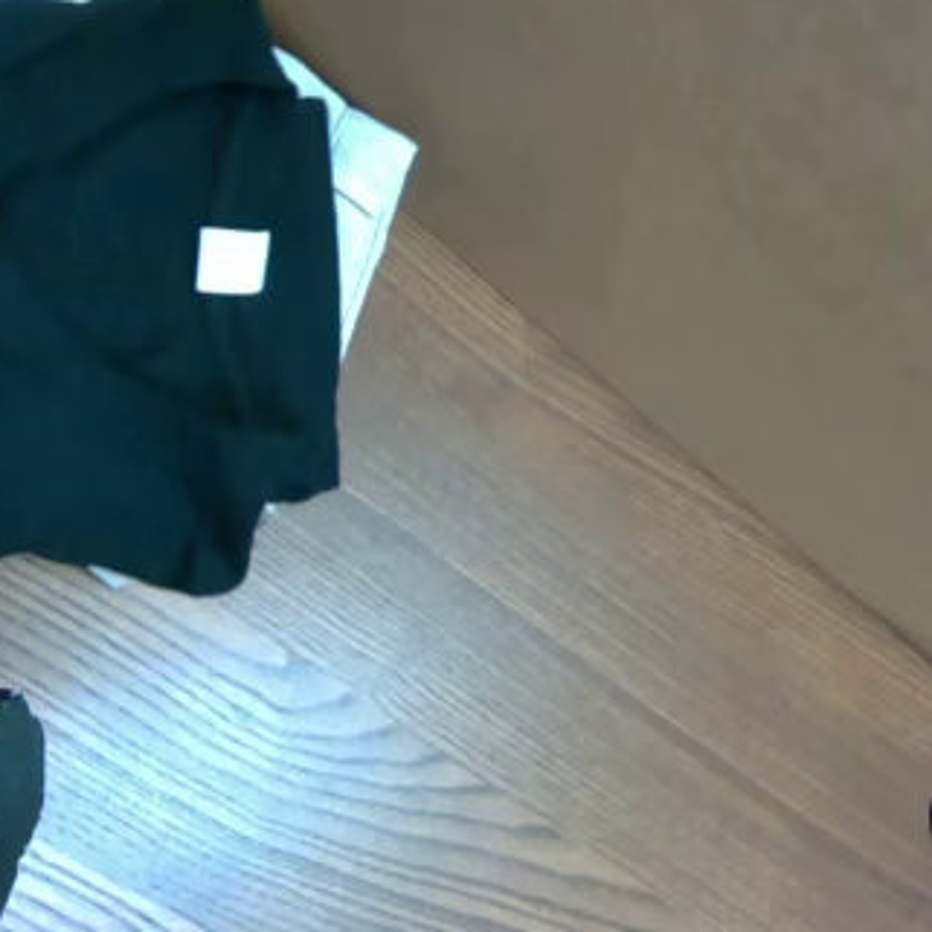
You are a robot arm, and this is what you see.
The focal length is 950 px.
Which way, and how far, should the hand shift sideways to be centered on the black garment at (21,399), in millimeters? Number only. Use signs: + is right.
-176
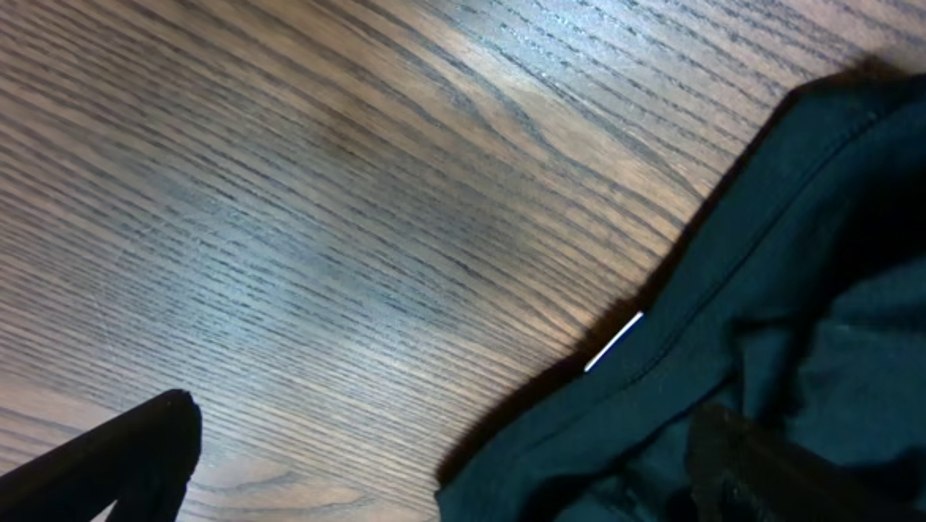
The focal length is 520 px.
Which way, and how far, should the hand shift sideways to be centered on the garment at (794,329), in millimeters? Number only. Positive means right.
112
